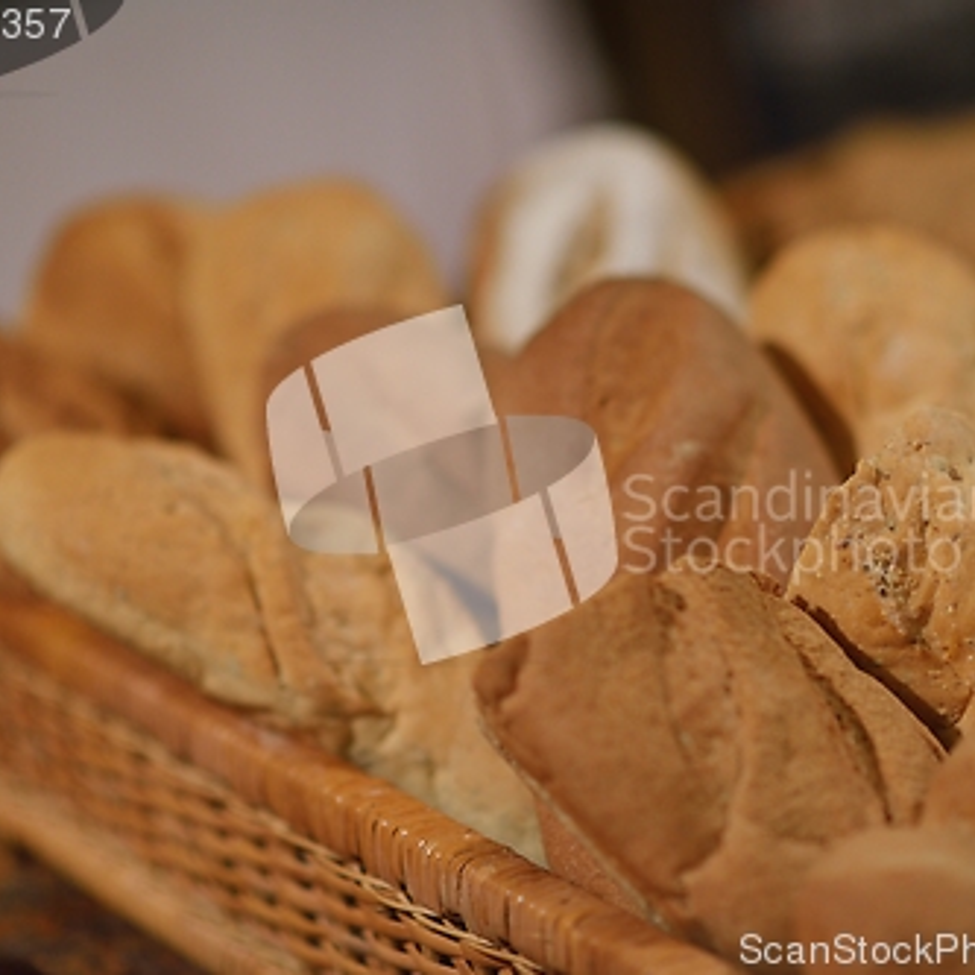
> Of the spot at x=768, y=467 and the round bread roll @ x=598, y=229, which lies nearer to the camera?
The spot at x=768, y=467 is nearer.
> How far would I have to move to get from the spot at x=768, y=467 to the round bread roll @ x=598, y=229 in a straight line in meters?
~0.286 metres
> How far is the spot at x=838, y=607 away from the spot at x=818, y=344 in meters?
approx 0.153 metres
